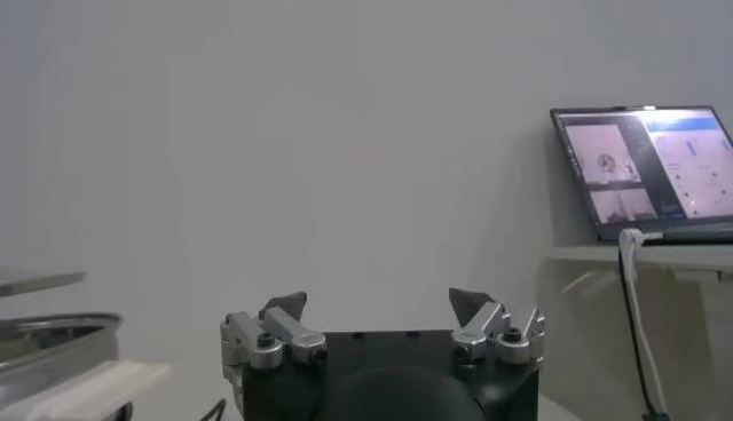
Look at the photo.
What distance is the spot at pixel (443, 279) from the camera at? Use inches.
The spot at pixel (443, 279) sits about 25.1 in away.

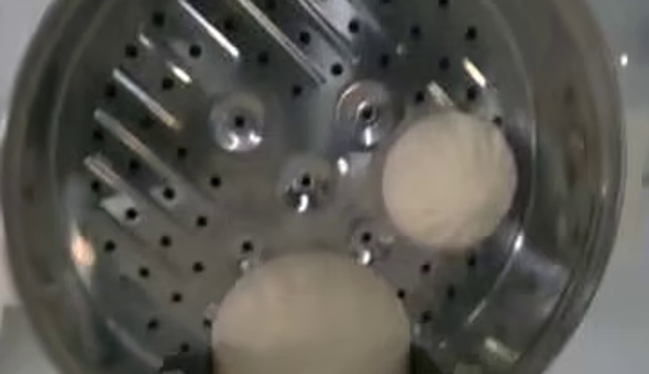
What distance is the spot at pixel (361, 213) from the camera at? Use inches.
The spot at pixel (361, 213) sits about 14.2 in away.

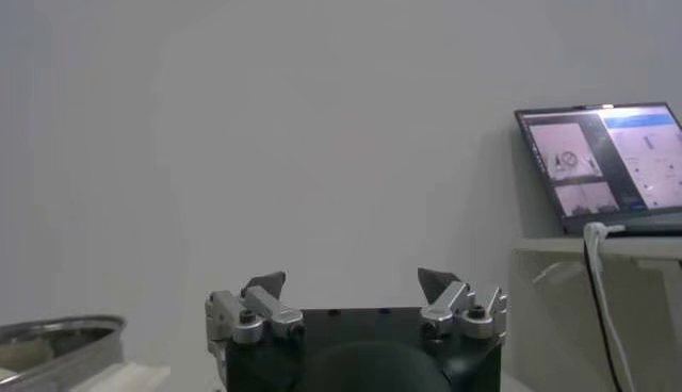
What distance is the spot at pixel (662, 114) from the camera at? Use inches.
The spot at pixel (662, 114) sits about 28.1 in away.

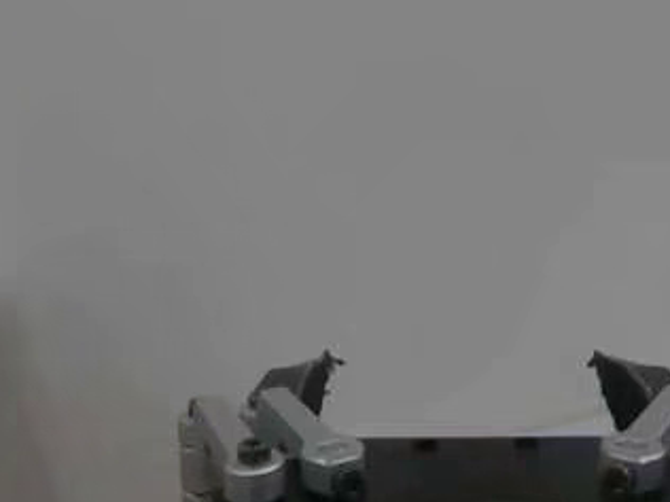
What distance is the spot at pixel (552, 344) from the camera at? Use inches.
The spot at pixel (552, 344) sits about 26.4 in away.

